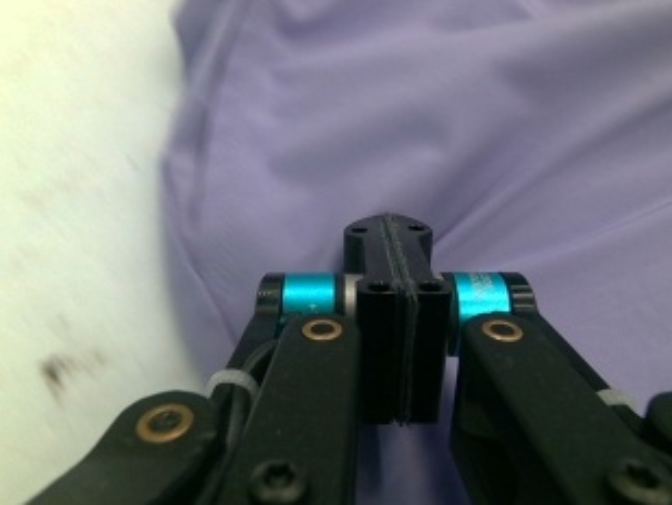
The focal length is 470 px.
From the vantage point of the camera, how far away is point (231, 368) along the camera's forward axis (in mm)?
75

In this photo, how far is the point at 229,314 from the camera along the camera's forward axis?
0.324 feet

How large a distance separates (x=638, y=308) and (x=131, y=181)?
136 mm

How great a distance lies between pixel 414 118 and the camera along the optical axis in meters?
0.146

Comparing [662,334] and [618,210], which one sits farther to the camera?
[618,210]

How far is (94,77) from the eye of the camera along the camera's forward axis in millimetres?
153

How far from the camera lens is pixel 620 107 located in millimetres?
157

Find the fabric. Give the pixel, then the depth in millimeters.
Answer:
(533, 122), 152 millimeters

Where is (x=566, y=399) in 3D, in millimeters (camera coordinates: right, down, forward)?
(30, 19, 61)

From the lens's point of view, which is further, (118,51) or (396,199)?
(118,51)

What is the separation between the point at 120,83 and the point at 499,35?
0.131 metres

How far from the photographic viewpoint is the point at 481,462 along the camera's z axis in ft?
0.243

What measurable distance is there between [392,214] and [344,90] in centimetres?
6.0

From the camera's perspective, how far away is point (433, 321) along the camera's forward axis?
8.2cm

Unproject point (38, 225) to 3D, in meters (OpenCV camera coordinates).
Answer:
(-0.079, -0.007, 0.126)

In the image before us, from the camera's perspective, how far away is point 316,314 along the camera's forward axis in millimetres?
80

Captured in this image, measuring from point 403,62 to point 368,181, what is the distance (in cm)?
5.7

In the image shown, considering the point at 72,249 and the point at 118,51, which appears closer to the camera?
the point at 72,249
